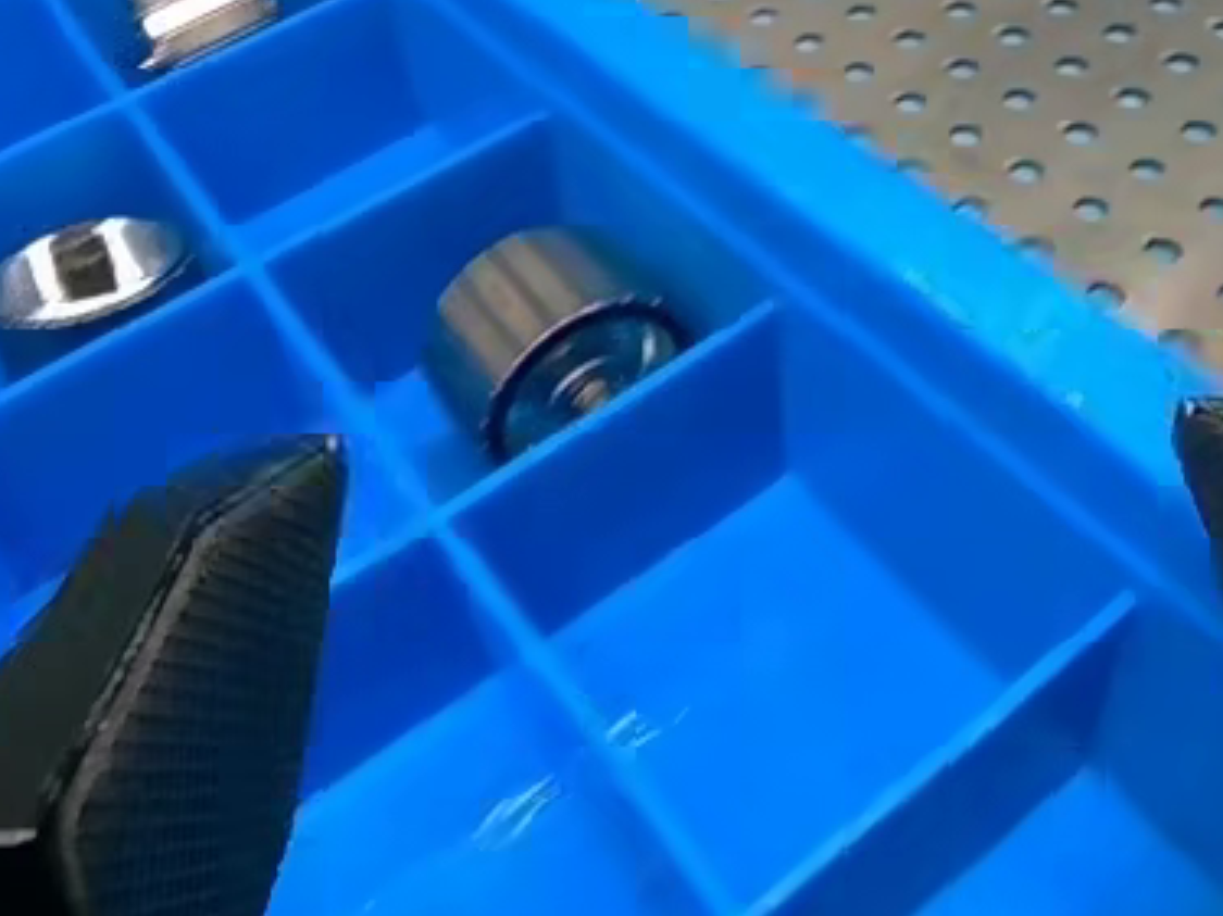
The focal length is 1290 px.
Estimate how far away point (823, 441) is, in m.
0.165
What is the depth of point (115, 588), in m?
0.073
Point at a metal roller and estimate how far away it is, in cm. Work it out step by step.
Position in the image: (546, 327)
Endpoints: (442, 396), (632, 269)
Apparent size = sqrt((632 - 442)**2 + (396 - 269)**2) = 229 px
Actual size ~ 3.1 cm
Depth = focal length * actual size / apparent size = 1290 * 3.1 / 229 = 17.5 cm
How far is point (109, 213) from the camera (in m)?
0.212
